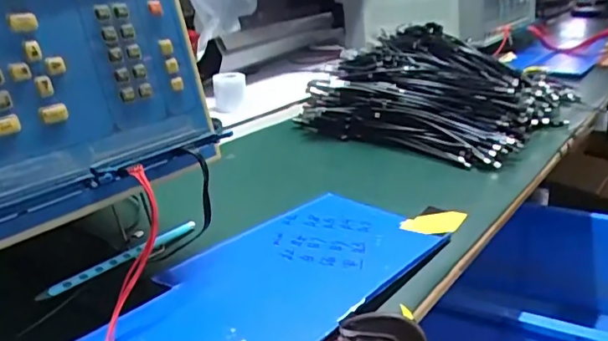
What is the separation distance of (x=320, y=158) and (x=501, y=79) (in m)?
0.299

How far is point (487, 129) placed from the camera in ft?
2.267

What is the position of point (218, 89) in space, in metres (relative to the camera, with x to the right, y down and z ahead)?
(-0.148, -0.141, 0.891)

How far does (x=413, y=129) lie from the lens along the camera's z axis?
698 millimetres

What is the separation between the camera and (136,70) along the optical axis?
38.2 cm

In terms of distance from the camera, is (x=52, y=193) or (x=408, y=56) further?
(x=408, y=56)

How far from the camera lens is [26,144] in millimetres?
325

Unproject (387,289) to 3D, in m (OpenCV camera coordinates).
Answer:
(0.064, 0.092, 0.394)

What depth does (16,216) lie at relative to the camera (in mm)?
300

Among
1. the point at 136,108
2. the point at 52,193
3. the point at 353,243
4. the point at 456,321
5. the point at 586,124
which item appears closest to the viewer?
the point at 52,193

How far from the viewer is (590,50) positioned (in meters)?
1.347

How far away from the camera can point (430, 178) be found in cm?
63.2

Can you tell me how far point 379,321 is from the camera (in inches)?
13.18

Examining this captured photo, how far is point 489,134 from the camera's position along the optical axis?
0.677m

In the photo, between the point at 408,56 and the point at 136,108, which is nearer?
the point at 136,108

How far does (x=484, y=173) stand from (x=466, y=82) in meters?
0.182

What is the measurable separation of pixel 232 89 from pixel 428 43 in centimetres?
34.3

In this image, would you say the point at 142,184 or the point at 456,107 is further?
the point at 456,107

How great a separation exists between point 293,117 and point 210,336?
0.521 m

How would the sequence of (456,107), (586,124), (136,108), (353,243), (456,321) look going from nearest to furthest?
(136,108)
(353,243)
(456,321)
(456,107)
(586,124)

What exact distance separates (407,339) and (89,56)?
290 mm

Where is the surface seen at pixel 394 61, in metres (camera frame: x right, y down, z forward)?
(0.135, -0.164, 0.768)

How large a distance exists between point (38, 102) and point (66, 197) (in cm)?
6.7
